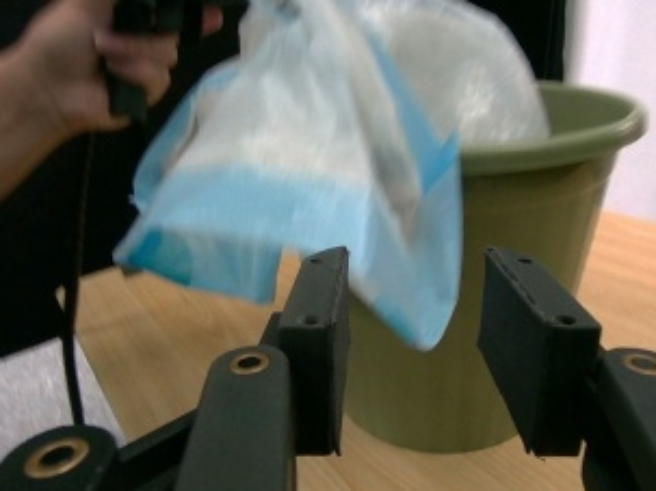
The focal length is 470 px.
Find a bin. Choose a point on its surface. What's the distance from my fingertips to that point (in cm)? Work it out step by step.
Where the fingertips would meet: at (412, 286), depth ~ 11.2 cm
Bin: at (557, 195), depth ~ 21.2 cm
Forward = object depth - fingertip depth = 21.2 - 11.2 = 10.0 cm
Right of the fingertips ~ 7.3 cm
Down from the fingertips ~ -3.5 cm
Straight-line distance = sqrt(forward**2 + right**2 + down**2) = sqrt(10.0**2 + 7.3**2 + (-3.5)**2) = 12.9 cm
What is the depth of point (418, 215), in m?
0.18
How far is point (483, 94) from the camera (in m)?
0.23
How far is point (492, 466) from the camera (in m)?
0.28
